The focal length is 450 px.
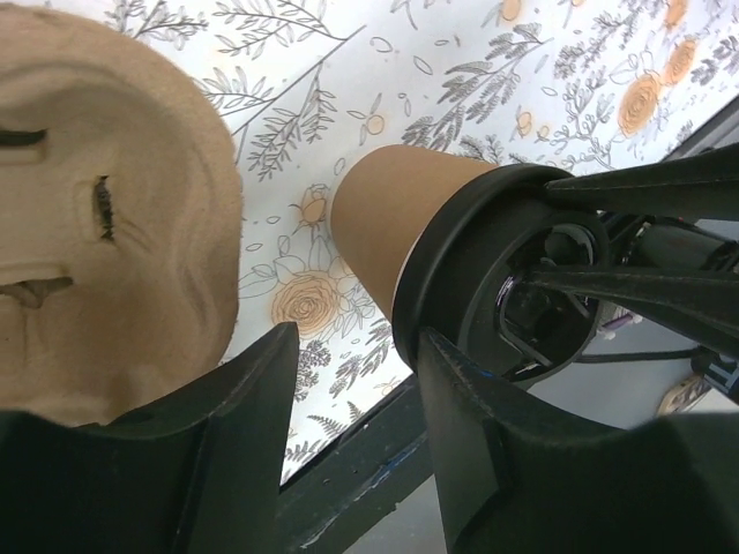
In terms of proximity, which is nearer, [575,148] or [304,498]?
[575,148]

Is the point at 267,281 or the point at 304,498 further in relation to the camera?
the point at 304,498

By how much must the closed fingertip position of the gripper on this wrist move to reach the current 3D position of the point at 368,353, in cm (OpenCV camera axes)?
(0.7, 2.7, 13.5)

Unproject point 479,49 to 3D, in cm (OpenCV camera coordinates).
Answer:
(5.9, -11.4, 22.0)

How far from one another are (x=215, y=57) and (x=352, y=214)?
0.08 m

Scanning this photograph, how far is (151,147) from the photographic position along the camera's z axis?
11.4cm

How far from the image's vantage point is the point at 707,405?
0.77 m

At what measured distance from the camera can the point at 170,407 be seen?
79 mm

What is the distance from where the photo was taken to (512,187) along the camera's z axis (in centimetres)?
13.9

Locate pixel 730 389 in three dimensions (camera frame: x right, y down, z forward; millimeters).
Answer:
(474, 139, 573)

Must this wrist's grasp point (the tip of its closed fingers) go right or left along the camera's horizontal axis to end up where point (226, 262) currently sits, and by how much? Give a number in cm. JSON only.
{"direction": "left", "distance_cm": 3.5}

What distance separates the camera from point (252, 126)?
0.605 feet

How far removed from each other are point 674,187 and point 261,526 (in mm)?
129

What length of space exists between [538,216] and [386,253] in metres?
0.05

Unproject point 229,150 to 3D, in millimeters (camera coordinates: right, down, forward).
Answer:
(-32, -31, 108)

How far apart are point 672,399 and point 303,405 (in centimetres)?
61.9

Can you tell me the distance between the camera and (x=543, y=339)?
0.16 meters

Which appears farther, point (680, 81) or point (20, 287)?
point (680, 81)

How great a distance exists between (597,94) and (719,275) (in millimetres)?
215

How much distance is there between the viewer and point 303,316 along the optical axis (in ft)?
0.80

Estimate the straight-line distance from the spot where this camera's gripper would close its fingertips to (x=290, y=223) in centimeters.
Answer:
8.5

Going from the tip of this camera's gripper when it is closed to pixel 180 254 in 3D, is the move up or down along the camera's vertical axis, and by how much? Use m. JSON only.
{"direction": "up", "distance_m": 0.025}

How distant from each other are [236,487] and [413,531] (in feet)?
1.39

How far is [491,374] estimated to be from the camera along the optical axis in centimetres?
10.0

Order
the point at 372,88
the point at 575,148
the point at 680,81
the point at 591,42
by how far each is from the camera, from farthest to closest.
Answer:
the point at 680,81 → the point at 575,148 → the point at 591,42 → the point at 372,88

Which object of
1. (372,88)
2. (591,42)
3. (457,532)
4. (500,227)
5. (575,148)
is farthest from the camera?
(575,148)

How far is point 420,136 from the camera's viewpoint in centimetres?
22.8
